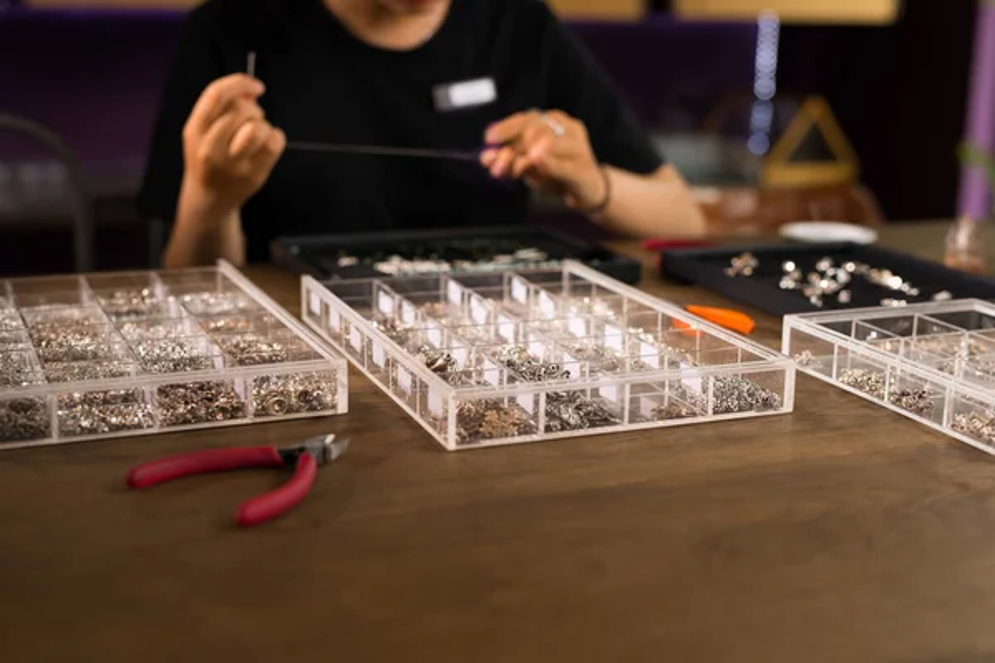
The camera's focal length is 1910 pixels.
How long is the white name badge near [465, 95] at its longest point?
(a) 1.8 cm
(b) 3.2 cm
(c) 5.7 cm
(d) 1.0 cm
(c)
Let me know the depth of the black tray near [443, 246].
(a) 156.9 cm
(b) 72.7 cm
(a)
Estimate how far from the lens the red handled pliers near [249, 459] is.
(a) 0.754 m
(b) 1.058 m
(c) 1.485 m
(b)
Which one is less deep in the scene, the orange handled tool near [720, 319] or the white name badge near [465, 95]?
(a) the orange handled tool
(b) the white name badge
(a)
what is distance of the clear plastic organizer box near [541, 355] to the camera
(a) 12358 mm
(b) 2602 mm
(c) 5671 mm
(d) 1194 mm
(d)
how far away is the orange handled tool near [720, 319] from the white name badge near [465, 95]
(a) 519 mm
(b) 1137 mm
(a)
